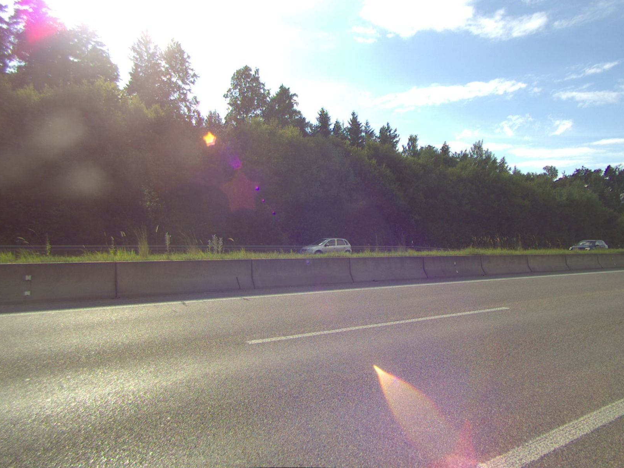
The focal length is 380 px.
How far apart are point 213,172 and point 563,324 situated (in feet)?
93.2

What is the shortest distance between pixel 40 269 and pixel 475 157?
58440mm

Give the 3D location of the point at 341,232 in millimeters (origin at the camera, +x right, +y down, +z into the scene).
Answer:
(3051, -114, 39920)

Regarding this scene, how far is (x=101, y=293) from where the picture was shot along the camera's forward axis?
27.9ft

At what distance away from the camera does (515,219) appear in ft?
188

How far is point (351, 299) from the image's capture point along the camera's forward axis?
886 cm

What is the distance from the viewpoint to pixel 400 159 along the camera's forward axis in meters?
45.6

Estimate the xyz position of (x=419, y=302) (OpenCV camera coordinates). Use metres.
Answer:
(2.36, 1.46, 8.63)

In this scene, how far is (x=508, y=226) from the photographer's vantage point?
188 ft

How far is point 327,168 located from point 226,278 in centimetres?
3062

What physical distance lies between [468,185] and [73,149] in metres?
45.2

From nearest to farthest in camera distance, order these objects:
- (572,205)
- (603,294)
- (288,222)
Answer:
1. (603,294)
2. (288,222)
3. (572,205)

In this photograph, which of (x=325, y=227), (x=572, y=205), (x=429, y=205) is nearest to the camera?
(x=325, y=227)

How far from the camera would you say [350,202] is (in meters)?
38.2

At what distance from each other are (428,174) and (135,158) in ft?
104

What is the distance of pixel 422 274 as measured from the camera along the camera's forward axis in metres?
14.5

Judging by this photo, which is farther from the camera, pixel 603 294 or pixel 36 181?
pixel 36 181

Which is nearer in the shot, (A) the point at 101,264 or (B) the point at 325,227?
(A) the point at 101,264

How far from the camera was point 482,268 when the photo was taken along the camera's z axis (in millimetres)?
16496

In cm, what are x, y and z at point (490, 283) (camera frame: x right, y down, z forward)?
(563, 152, 1245)

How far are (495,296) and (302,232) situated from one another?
2776 centimetres

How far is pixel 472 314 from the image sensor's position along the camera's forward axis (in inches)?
300

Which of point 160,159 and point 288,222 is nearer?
point 160,159
